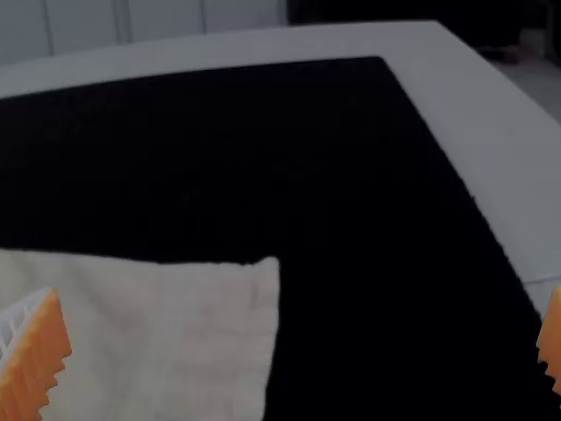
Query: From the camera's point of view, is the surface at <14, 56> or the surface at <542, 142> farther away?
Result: the surface at <14, 56>
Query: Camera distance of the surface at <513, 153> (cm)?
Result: around 46.5cm
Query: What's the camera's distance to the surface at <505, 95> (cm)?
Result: around 56.3cm
